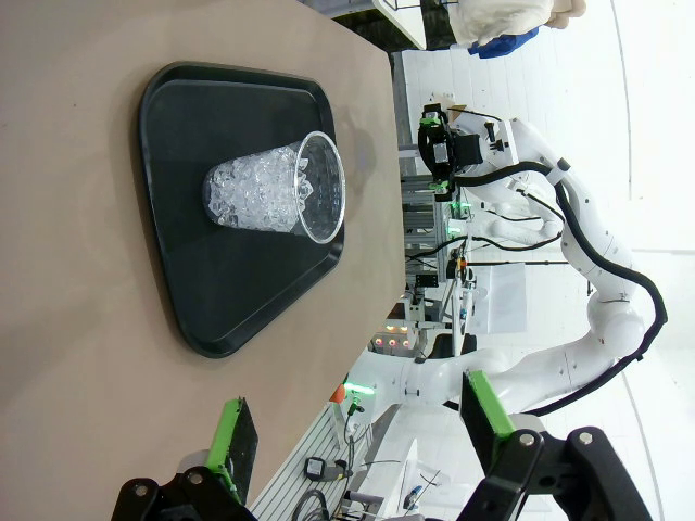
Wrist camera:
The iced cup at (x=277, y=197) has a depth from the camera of 29.7cm.
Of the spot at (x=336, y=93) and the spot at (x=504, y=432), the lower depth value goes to the spot at (x=504, y=432).
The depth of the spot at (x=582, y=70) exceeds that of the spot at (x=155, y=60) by 279.6cm.
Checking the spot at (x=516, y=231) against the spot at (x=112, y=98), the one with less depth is the spot at (x=112, y=98).
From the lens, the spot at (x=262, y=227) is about 33.4cm away.
